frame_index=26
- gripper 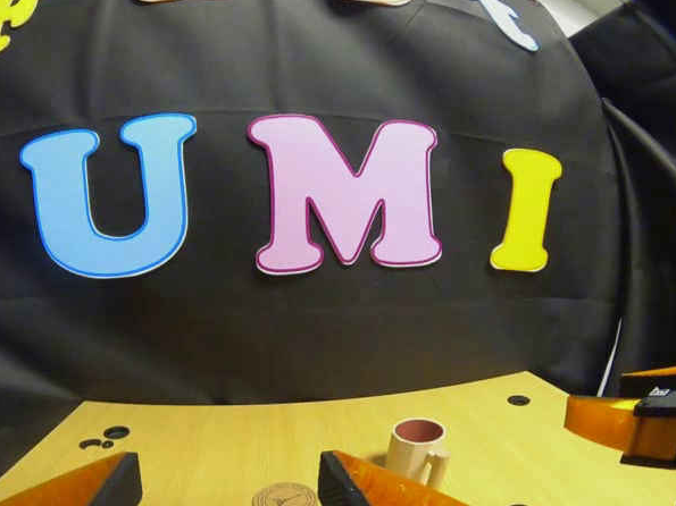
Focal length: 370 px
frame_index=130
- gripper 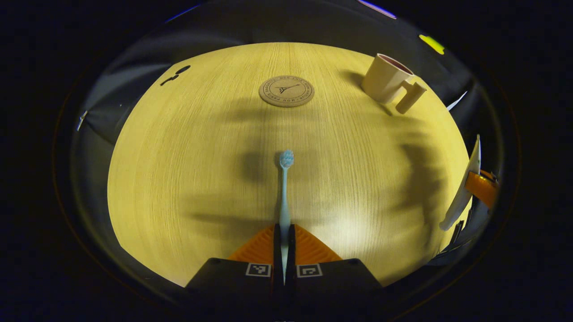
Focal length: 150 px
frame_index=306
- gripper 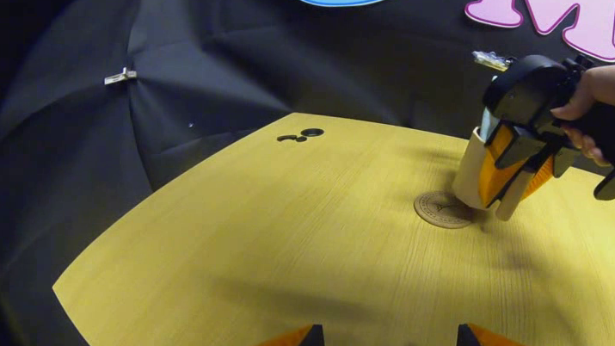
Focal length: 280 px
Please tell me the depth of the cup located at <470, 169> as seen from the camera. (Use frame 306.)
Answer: about 30.3 centimeters
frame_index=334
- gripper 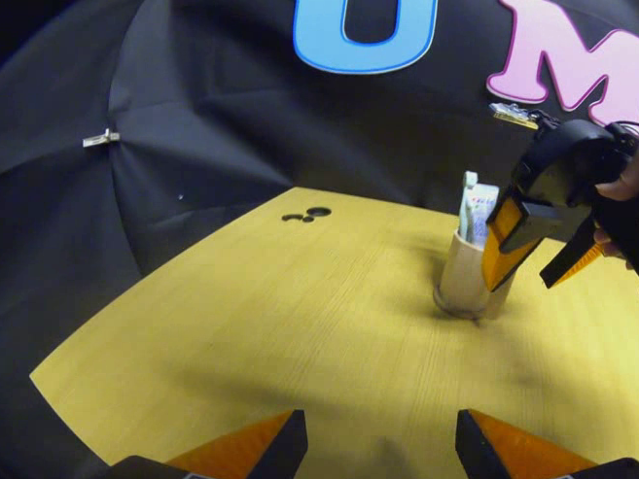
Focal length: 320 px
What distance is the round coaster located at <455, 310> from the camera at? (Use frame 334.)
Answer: about 36.3 centimeters
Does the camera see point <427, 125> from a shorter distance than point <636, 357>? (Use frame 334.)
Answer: no
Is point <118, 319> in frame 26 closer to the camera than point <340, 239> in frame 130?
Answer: no
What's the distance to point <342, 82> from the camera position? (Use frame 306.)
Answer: about 65.0 centimeters
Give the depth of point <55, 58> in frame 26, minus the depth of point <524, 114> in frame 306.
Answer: 30.1 centimeters
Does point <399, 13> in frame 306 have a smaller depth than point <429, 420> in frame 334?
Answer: no
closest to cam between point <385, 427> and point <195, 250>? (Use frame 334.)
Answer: point <385, 427>
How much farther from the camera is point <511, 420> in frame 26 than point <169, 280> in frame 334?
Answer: 18.3 centimeters
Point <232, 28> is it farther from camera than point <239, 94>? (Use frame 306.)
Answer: no
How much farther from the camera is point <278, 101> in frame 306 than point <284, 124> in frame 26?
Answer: 12.6 centimeters
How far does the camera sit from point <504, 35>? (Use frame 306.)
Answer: about 39.0 centimeters
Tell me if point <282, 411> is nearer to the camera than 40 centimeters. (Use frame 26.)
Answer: no
